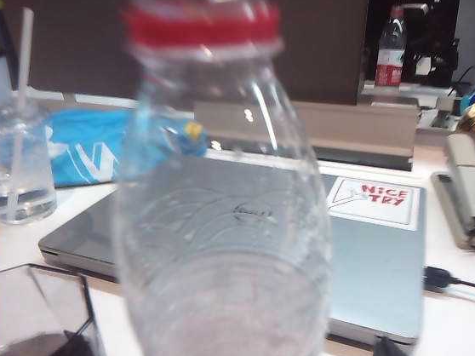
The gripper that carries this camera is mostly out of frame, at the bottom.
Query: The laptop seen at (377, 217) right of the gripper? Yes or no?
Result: Yes
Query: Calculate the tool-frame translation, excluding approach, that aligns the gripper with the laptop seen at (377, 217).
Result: It's 4.2 in right and 5.0 in down.
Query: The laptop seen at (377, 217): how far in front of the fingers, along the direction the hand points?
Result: The laptop seen at (377, 217) is 9.8 in ahead.
